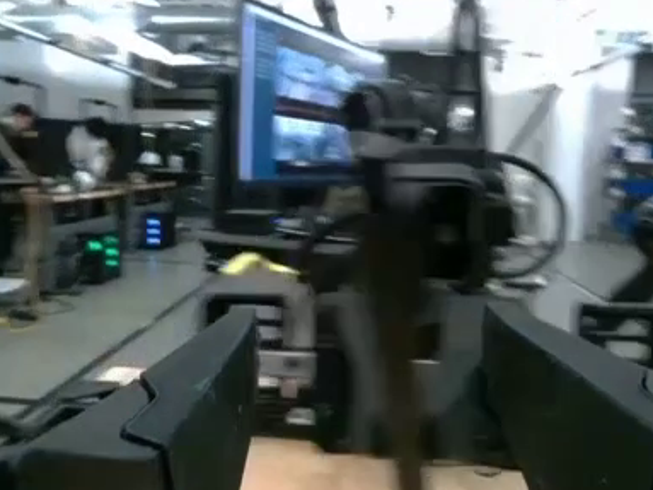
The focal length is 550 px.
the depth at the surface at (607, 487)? 0.069 metres.
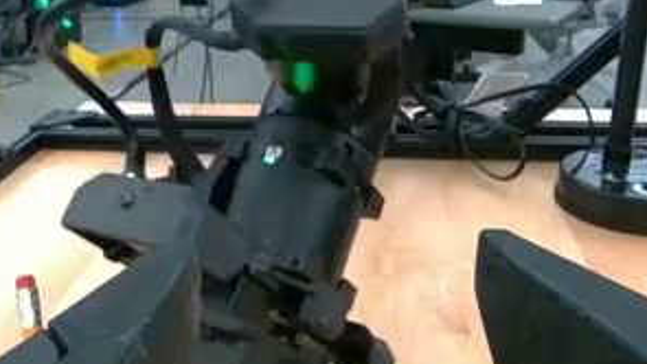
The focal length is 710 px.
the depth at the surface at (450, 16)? 1.130 metres.
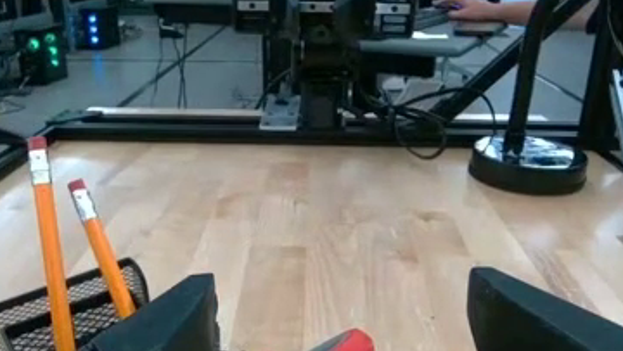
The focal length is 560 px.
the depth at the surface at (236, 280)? 0.431 metres.
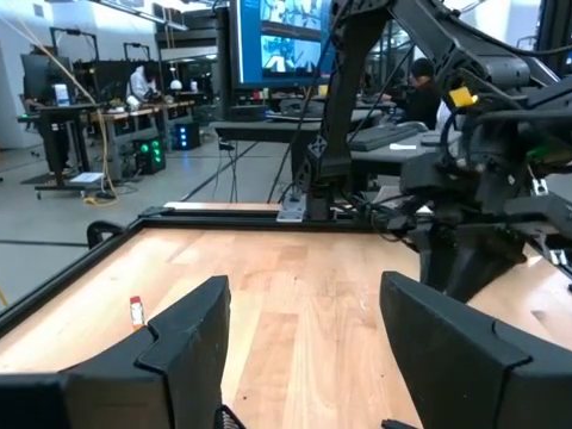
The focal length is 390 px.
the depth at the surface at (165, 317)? 0.076 metres.
